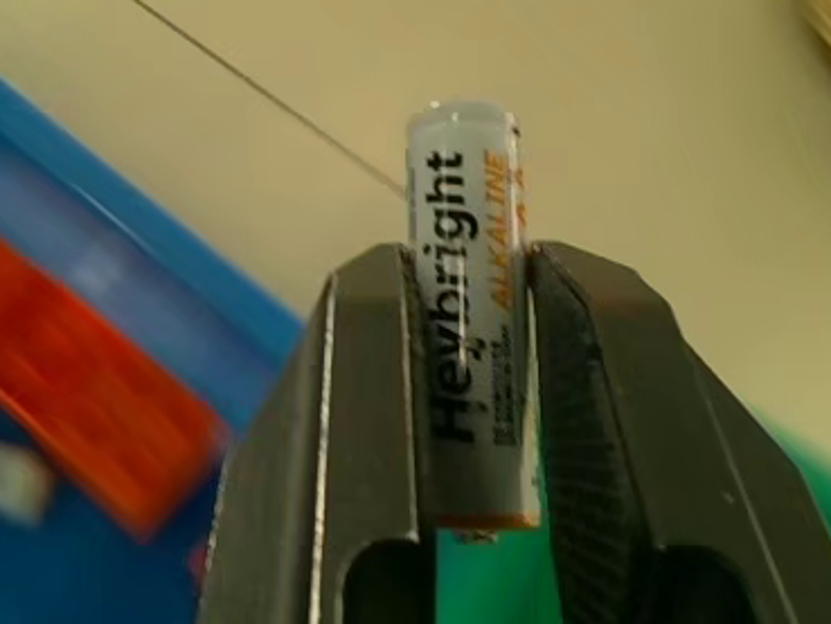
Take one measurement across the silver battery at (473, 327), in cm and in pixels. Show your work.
Physical size ≈ 4.5 cm
Edge pixels: (458, 105), (487, 532)
Size in the image = √((487 - 458)² + (532 - 105)²) = 428 px
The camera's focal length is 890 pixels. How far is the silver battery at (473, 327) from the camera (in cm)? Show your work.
Depth = focal length × physical size / size in the image = 890 × 4.5 / 428 = 9.4 cm
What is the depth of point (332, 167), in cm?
27.3
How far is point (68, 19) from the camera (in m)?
0.281
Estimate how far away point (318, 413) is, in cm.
6.6
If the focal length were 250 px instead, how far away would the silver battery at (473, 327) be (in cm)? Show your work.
Depth = focal length × physical size / size in the image = 250 × 4.5 / 428 = 2.6 cm
